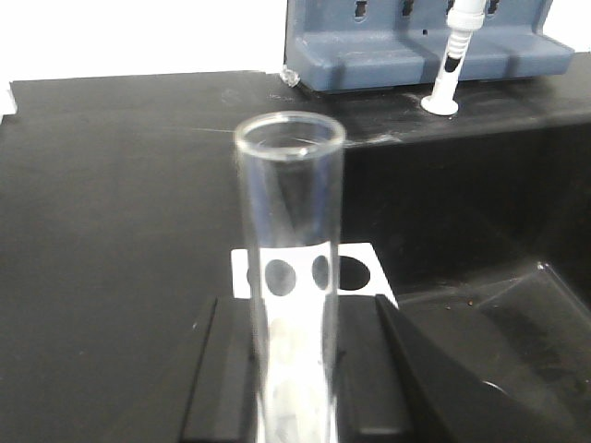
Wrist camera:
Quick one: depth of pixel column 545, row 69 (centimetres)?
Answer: Somewhere near 61.1 cm.
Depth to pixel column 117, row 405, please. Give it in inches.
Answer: About 10.0 in from the camera.
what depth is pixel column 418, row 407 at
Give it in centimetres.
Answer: Close to 7.7 cm.
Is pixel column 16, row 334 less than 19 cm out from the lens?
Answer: No
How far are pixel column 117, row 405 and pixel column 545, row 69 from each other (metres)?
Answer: My estimate is 0.630 m.
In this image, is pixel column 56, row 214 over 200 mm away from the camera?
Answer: Yes
